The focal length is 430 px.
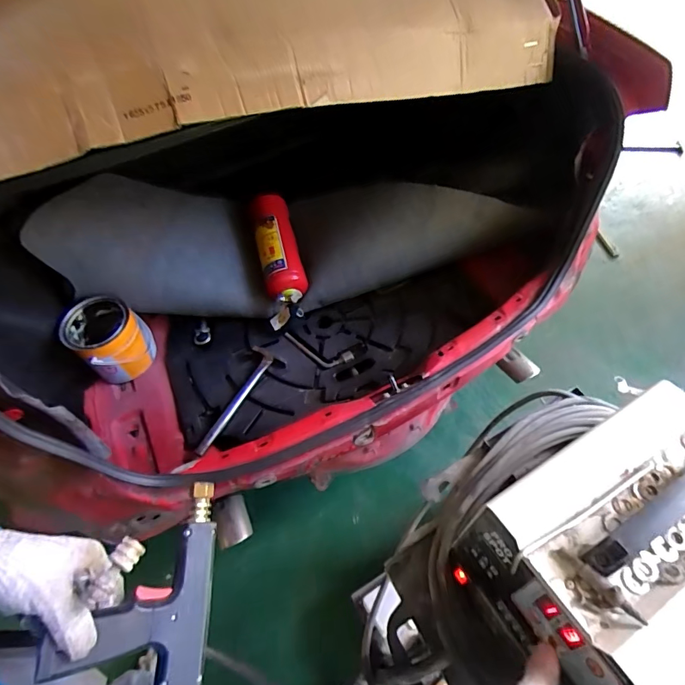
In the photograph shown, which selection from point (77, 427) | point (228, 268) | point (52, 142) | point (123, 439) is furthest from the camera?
point (228, 268)

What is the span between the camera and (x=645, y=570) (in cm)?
44.1

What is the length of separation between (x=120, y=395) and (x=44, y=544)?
79.3 cm

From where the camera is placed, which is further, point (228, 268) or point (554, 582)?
point (228, 268)

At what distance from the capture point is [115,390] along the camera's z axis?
1.153m

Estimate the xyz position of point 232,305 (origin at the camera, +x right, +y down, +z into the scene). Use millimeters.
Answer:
(-299, -100, 1171)

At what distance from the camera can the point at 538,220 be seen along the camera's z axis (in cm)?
103.4

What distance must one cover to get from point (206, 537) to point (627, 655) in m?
0.426

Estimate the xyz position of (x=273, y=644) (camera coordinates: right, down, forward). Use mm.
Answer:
(-188, 826, 1180)

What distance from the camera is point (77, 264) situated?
1066mm

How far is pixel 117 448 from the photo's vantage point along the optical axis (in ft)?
3.495

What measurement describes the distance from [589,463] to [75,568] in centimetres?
56.5

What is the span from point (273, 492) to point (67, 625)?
1009 millimetres

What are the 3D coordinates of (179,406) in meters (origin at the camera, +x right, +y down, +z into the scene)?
(-0.415, 0.163, 1.099)

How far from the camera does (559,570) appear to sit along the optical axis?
450mm

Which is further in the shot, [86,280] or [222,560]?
[222,560]

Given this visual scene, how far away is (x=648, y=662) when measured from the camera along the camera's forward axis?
388 mm

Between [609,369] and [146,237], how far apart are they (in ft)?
5.465

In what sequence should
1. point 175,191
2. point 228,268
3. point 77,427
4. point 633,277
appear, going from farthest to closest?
1. point 633,277
2. point 175,191
3. point 228,268
4. point 77,427

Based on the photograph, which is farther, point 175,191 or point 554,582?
point 175,191

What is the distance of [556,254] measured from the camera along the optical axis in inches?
41.09

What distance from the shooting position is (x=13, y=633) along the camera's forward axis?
1.876ft

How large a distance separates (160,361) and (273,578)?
0.706m
